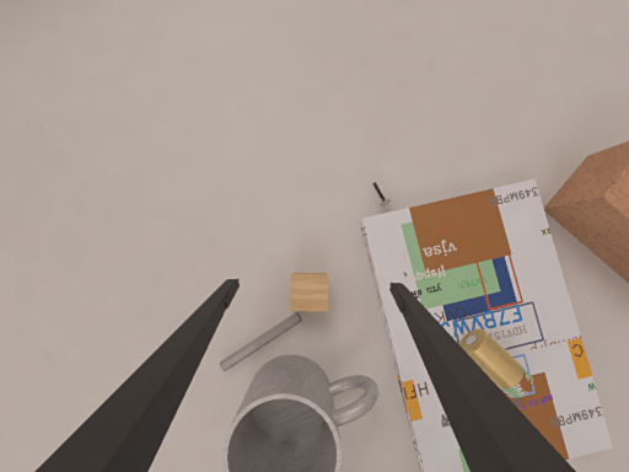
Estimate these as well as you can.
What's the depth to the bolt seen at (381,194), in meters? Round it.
roughly 0.27 m

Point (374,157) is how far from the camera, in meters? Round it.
roughly 0.27 m

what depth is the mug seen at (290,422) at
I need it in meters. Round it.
roughly 0.25 m

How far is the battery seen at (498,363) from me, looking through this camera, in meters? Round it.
roughly 0.22 m

